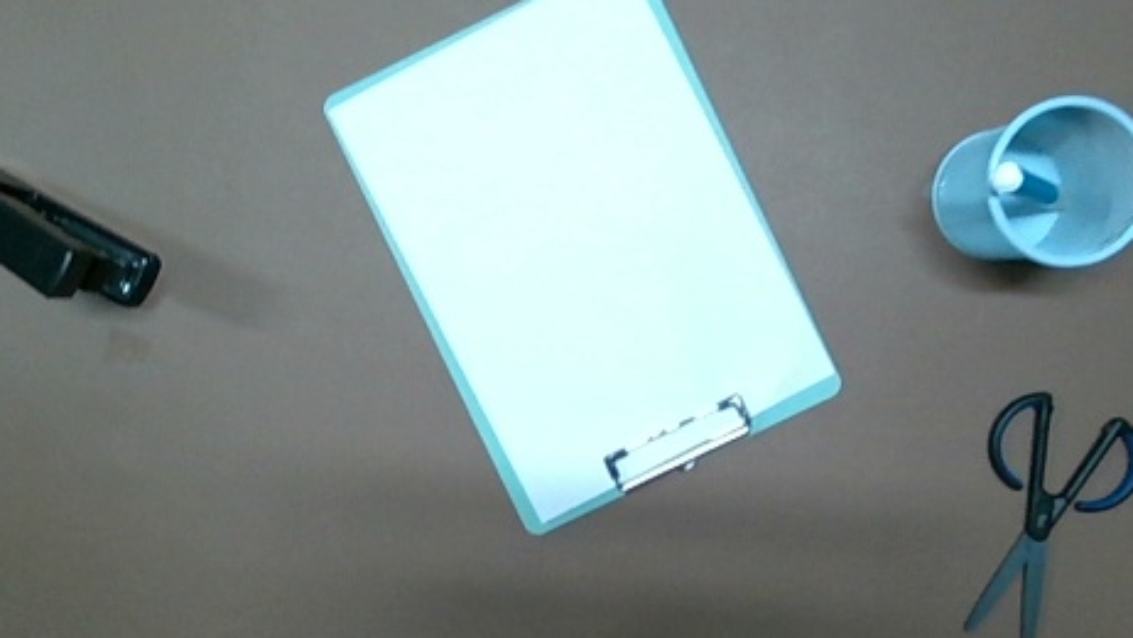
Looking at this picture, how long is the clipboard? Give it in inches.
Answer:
I'd put the clipboard at 12.1 in.
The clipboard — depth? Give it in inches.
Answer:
Around 23.6 in.
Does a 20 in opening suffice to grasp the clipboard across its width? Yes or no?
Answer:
Yes
